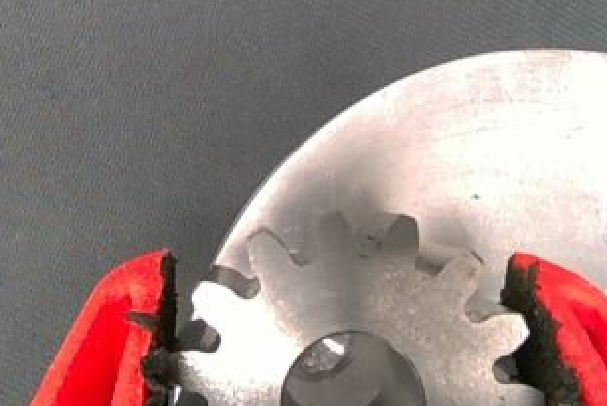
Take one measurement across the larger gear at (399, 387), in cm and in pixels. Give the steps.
True size ~ 3.6 cm
Edges: (180, 387), (526, 387)
Size in the image = 526 - 180 = 346 px
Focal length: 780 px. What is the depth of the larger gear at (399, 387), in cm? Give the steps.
Depth = focal length * true size / size in the image = 780 * 3.6 / 346 = 8.1 cm
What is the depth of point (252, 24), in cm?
14.8
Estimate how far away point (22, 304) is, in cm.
14.0
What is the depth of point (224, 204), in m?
0.145
